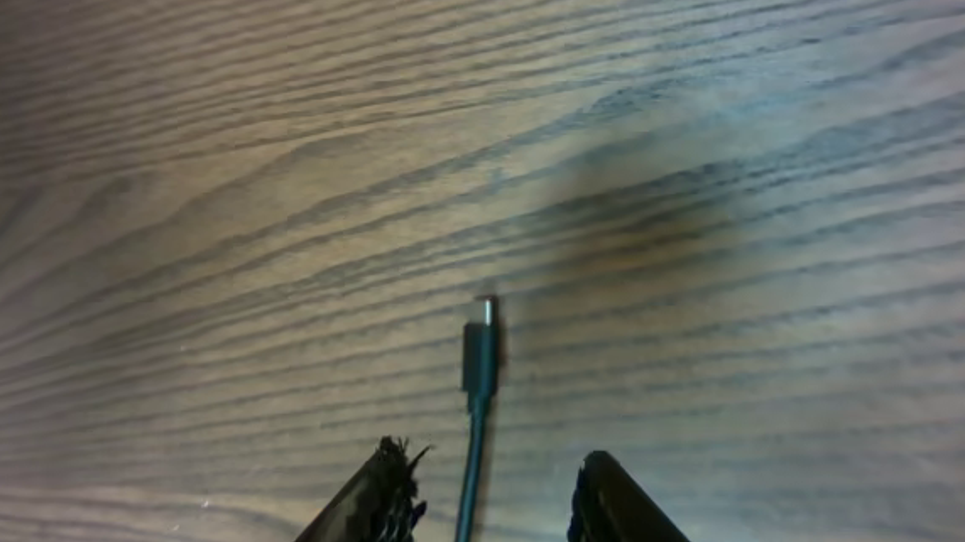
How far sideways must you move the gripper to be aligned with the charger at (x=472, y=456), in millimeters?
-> left 11 millimeters
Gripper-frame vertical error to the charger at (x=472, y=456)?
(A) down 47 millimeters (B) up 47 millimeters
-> A
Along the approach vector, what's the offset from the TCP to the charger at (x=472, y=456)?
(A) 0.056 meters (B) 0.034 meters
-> A
